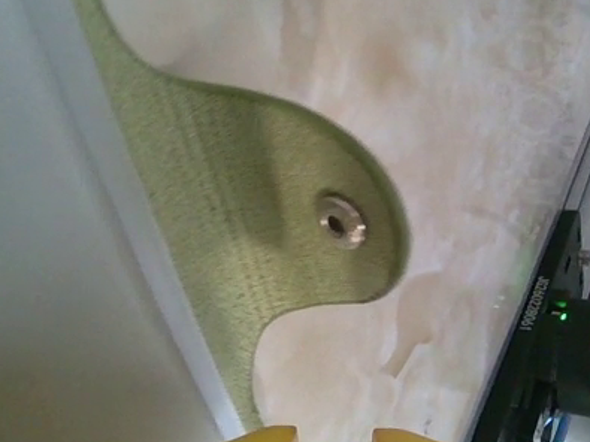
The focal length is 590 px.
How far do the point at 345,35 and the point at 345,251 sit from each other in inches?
2.71

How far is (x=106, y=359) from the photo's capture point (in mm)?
85

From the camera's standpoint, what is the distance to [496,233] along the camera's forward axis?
252 mm

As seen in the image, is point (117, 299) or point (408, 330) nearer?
point (117, 299)

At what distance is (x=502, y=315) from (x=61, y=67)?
0.779 feet

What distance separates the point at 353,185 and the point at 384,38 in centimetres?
8.5

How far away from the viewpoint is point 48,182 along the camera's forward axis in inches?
2.84

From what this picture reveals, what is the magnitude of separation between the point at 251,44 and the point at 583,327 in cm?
24.0

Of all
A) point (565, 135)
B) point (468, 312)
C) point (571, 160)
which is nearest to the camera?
point (468, 312)

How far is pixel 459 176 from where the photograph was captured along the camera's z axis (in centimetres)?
21.1

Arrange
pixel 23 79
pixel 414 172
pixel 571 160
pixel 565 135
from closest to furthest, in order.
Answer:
pixel 23 79 < pixel 414 172 < pixel 565 135 < pixel 571 160

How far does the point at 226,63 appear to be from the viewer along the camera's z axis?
0.363 ft

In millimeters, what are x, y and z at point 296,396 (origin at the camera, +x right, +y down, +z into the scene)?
(0, 40, 134)

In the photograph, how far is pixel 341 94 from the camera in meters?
0.144

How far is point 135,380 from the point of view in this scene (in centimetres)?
9.0

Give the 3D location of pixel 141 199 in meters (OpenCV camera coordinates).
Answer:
(-0.022, -0.003, 0.087)

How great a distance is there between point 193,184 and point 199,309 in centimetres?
2.1

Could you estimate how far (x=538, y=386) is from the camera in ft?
0.950

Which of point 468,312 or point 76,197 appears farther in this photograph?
point 468,312

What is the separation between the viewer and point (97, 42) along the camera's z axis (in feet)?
0.283

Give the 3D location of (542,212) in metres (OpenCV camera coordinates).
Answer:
(0.138, -0.005, 0.320)
